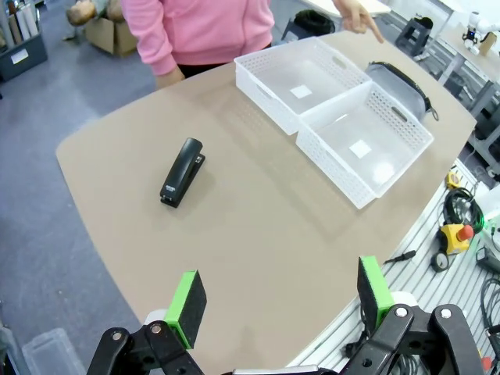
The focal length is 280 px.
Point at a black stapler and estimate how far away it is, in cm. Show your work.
Location: (186, 166)
Edges: (165, 203), (199, 142)
Span in pixels = sqrt((199 - 165)^2 + (203 - 142)^2) = 70 px
True span: about 12.1 cm
Depth = focal length * true span / span in pixels = 280 * 12.1 / 70 = 48.4 cm
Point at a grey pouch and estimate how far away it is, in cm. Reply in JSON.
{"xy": [398, 85], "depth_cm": 67.4}
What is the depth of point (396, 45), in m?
2.86
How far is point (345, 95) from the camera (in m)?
0.59
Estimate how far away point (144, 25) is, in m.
0.57
